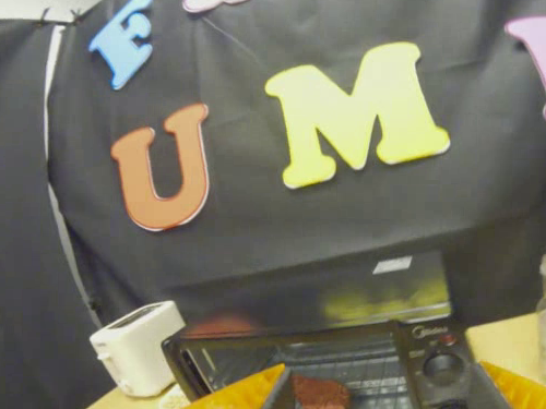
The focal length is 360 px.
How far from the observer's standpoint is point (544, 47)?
0.51m

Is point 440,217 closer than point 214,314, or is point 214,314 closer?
point 214,314

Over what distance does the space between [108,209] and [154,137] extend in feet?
0.85

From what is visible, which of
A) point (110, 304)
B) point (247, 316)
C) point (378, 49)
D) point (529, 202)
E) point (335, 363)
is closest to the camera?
point (247, 316)

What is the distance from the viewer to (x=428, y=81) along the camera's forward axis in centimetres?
63.7

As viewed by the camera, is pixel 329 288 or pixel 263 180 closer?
pixel 329 288

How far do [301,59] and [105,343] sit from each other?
798mm

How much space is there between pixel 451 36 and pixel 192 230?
78.2 centimetres

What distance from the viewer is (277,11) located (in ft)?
2.54

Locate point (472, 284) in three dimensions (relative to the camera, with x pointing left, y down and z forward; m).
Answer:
(-0.396, 0.182, 0.599)

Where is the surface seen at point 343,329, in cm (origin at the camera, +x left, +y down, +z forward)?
(-6.0, 12.9, 29.3)

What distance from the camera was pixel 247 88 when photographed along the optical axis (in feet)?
2.61

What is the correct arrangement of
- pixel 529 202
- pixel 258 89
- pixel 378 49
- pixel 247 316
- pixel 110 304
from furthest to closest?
pixel 110 304, pixel 258 89, pixel 378 49, pixel 529 202, pixel 247 316

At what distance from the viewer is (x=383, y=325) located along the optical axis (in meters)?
0.28

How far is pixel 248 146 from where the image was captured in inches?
30.84

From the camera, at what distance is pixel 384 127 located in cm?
67.4

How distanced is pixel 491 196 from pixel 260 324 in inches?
20.49

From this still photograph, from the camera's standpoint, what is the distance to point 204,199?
32.29 inches

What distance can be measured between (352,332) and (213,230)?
57.0cm

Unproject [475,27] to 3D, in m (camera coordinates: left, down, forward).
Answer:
(-0.404, -0.468, 0.584)

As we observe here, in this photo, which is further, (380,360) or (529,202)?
(529,202)

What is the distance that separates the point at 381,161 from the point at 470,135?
0.632ft

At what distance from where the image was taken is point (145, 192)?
0.87 metres
